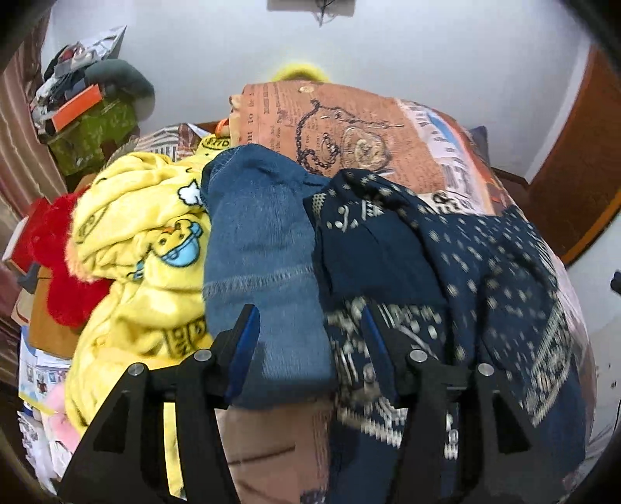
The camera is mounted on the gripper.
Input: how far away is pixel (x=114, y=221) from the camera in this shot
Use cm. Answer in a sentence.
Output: Seen from the camera, pixel (x=114, y=221) lies at a depth of 24.8 centimeters.
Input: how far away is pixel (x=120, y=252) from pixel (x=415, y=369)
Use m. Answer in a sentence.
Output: The actual distance between pixel (x=415, y=369) and pixel (x=120, y=252) is close to 0.353 meters.
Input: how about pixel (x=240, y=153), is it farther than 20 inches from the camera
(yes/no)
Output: no
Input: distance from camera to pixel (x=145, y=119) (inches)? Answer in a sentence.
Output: The estimated depth of pixel (x=145, y=119) from the camera is 42.1 inches.
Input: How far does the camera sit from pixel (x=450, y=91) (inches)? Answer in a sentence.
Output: From where the picture was taken, pixel (x=450, y=91) is about 40.7 inches away.
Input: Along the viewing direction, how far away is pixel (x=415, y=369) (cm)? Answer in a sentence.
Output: In this image, the depth of pixel (x=415, y=369) is roughly 6.8 centimeters.
